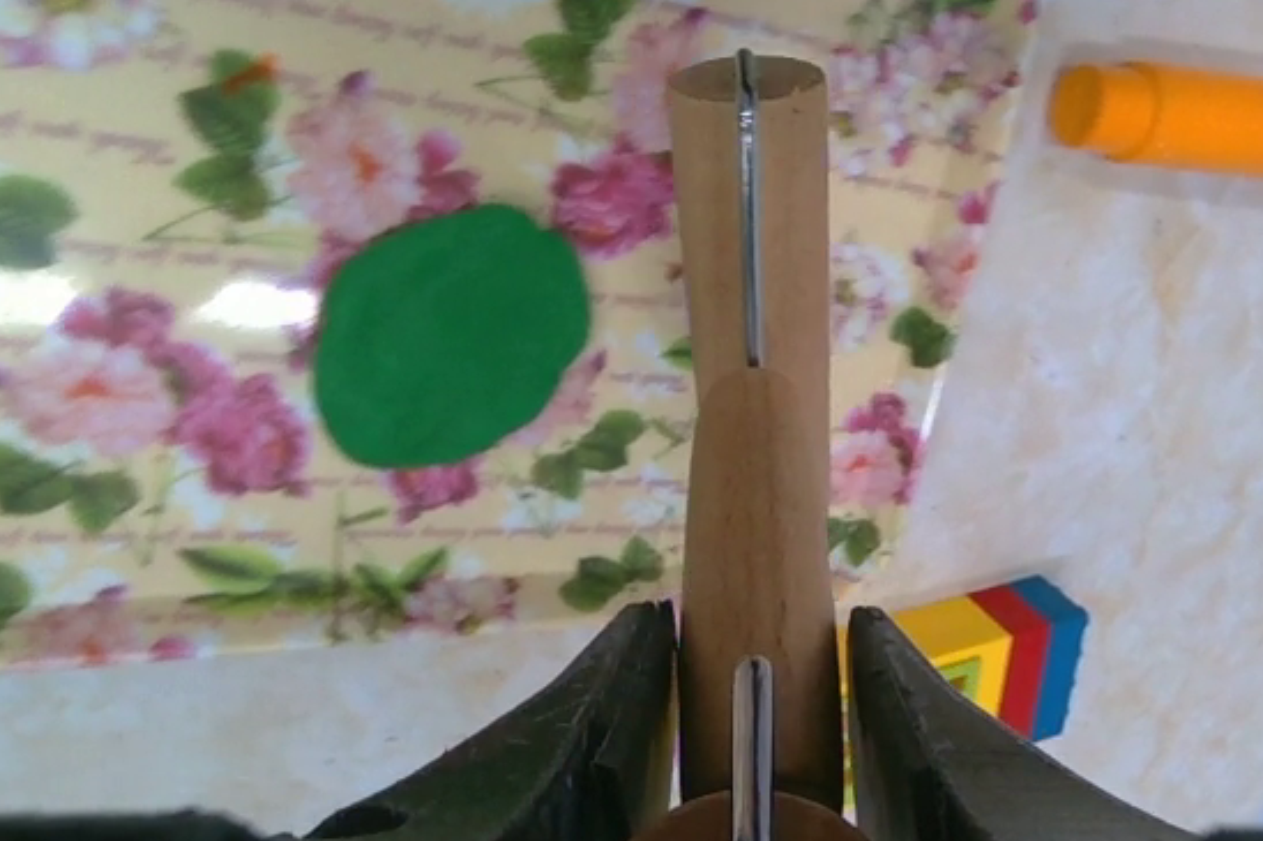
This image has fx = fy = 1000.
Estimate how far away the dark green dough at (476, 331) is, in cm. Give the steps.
True span ≈ 7.3 cm
Edges: (313, 372), (588, 303)
Apparent span = sqrt((588 - 313)^2 + (372 - 303)^2) = 284 px
Depth = focal length * true span / apparent span = 1000 * 7.3 / 284 = 25.7 cm
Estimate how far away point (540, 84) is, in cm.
24.8
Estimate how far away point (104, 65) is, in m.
0.209
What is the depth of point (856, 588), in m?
0.381
